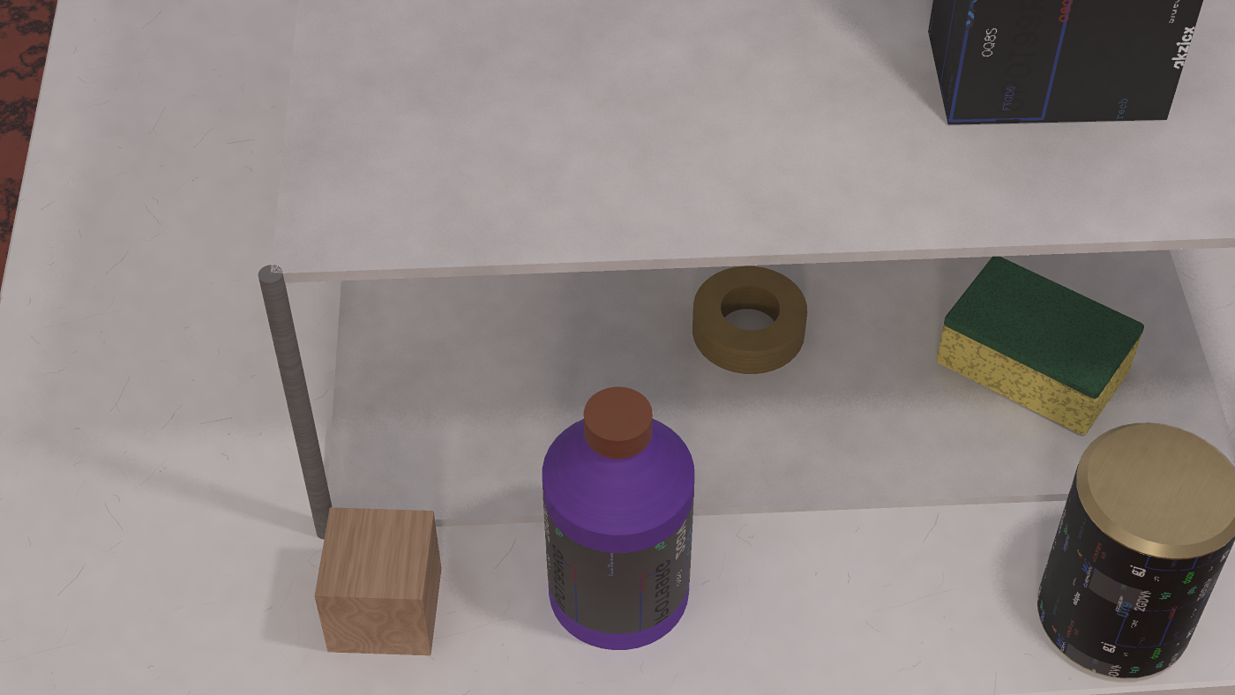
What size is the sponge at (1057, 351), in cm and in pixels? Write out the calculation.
Actual size ≈ 9.4 cm
Endpoints: (957, 301), (1121, 383)
Size in the image = sqrt((1121 - 957)^2 + (383 - 301)^2) = 183 px
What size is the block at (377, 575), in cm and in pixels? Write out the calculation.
Actual size ≈ 6.9 cm
Endpoints: (375, 652), (380, 509)
Size in the image = sqrt((380 - 375)^2 + (652 - 509)^2) = 143 px
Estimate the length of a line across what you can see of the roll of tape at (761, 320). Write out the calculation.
Actual size ≈ 6.1 cm
Endpoints: (692, 320), (805, 320)
Size in the image = 805 - 692 = 113 px
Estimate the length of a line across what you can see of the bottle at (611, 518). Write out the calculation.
Actual size ≈ 6.7 cm
Endpoints: (544, 518), (692, 518)
Size in the image = 692 - 544 = 148 px
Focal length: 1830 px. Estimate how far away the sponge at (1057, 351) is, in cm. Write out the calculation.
Distance from the camera = focal length * actual size / size in the image = 1830 * 9.4 / 183 = 94.0 cm
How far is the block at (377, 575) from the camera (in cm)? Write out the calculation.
Distance from the camera = focal length * actual size / size in the image = 1830 * 6.9 / 143 = 88.3 cm
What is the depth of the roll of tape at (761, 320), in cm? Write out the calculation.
Distance from the camera = focal length * actual size / size in the image = 1830 * 6.1 / 113 = 98.8 cm
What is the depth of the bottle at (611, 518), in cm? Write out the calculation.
Distance from the camera = focal length * actual size / size in the image = 1830 * 6.7 / 148 = 82.8 cm
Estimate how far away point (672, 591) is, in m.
0.862
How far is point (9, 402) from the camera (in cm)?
98.2
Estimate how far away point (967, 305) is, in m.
0.966
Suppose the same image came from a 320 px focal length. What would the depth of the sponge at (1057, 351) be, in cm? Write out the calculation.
Distance from the camera = focal length * actual size / size in the image = 320 * 9.4 / 183 = 16.4 cm
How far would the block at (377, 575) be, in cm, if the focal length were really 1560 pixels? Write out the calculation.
Distance from the camera = focal length * actual size / size in the image = 1560 * 6.9 / 143 = 75.3 cm
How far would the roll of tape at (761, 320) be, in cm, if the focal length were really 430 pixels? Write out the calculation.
Distance from the camera = focal length * actual size / size in the image = 430 * 6.1 / 113 = 23.2 cm
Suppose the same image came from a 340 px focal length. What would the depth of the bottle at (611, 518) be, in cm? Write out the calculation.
Distance from the camera = focal length * actual size / size in the image = 340 * 6.7 / 148 = 15.4 cm
